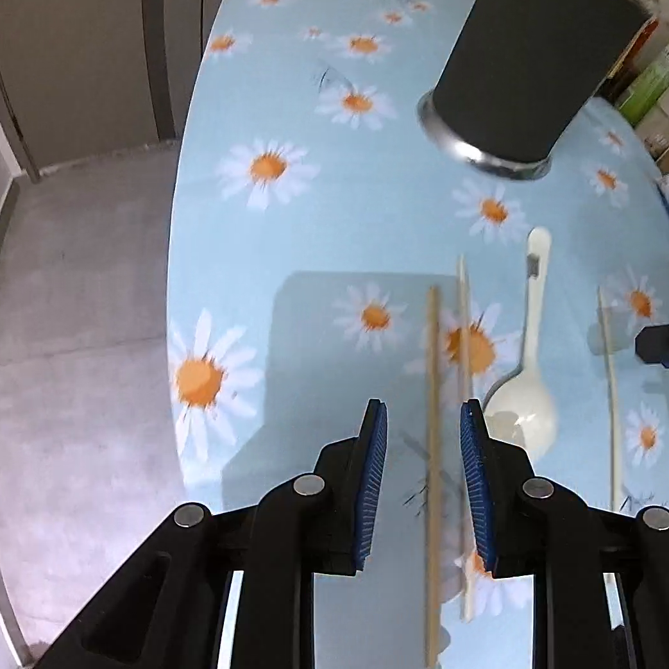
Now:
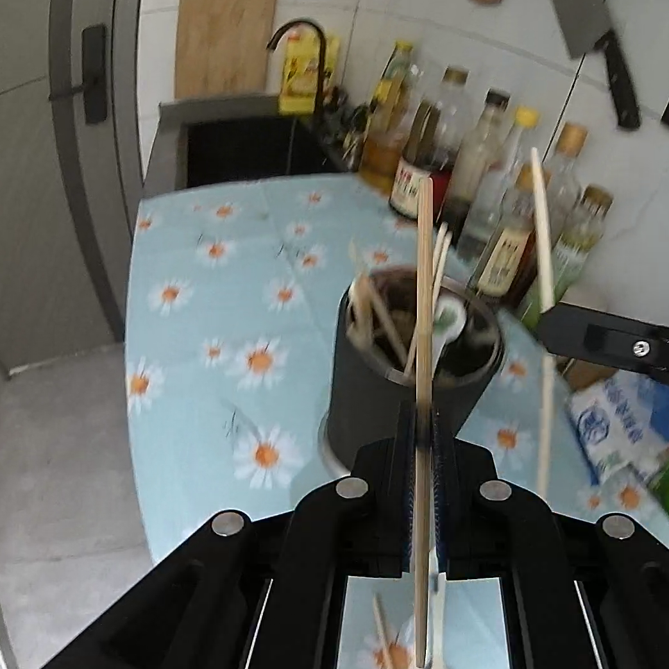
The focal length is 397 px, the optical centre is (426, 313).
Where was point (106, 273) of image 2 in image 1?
[166, 71]
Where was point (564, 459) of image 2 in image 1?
[657, 223]
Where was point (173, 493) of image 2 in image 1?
[233, 118]
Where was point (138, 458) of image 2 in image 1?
[202, 91]
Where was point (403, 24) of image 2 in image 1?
out of view
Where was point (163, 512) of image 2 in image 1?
[214, 133]
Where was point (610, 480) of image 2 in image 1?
out of view
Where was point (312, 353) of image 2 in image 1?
[419, 55]
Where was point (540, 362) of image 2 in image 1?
[635, 146]
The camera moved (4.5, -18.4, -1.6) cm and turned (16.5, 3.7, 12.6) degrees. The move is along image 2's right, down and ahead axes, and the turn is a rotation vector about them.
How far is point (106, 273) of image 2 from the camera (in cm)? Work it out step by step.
In image 1: (166, 71)
Lens distortion: too large to triangulate
Depth by eye ≈ 100.7 cm
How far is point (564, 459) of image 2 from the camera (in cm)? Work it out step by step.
In image 1: (657, 223)
Lens distortion: too large to triangulate
Depth by eye ≈ 37.9 cm
